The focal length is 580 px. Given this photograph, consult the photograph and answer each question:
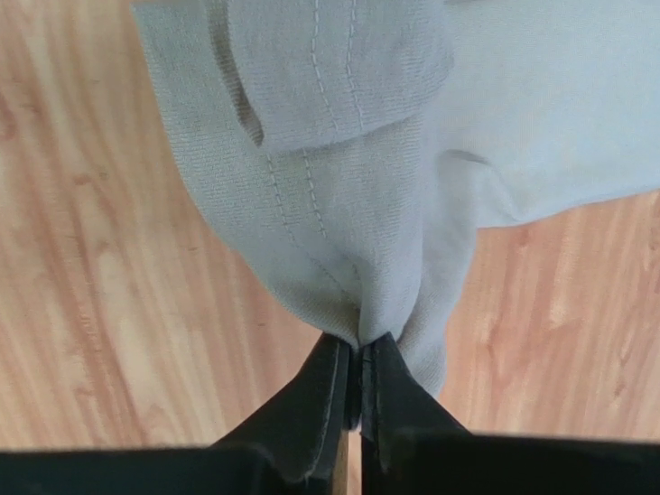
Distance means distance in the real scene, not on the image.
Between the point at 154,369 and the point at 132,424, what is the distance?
0.028m

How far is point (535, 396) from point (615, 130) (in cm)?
16.8

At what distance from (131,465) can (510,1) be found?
0.234 meters

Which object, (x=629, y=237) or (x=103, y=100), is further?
(x=629, y=237)

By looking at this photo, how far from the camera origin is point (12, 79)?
0.551ft

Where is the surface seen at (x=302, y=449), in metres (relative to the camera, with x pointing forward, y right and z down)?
(0.072, -0.003, 0.025)

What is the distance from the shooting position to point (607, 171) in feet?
0.931

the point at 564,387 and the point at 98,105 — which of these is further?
the point at 564,387

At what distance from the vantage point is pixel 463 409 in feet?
1.070

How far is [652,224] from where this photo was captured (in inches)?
12.59

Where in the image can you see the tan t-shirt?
(351, 216)

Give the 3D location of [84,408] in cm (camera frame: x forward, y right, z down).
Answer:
(22.5, -9.5, 6.2)

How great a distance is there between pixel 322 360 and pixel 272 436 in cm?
3.6

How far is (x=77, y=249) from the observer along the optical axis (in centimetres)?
19.6

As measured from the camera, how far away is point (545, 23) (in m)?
0.235

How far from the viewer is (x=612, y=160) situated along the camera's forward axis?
282 millimetres

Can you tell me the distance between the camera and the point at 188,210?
20.6 cm

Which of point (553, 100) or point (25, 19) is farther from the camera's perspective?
point (553, 100)
